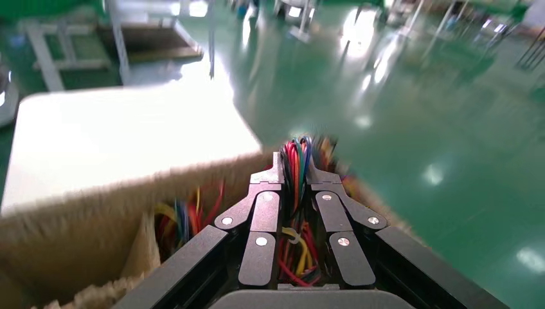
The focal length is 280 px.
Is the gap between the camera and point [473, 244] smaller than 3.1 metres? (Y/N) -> Y
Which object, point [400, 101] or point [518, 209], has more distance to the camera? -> Point [400, 101]
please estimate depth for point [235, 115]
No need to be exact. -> 0.9 metres
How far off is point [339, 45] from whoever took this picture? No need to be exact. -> 3.4 metres
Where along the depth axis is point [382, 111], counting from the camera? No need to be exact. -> 2.3 metres
